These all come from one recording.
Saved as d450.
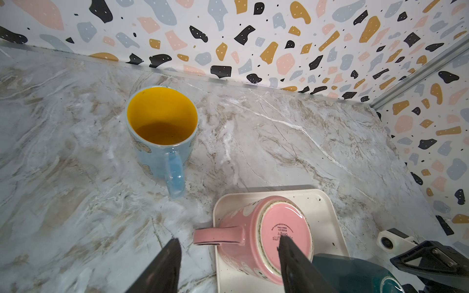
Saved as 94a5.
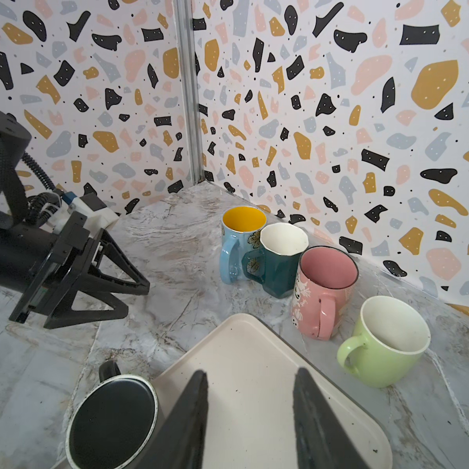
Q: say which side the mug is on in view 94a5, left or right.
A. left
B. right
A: B
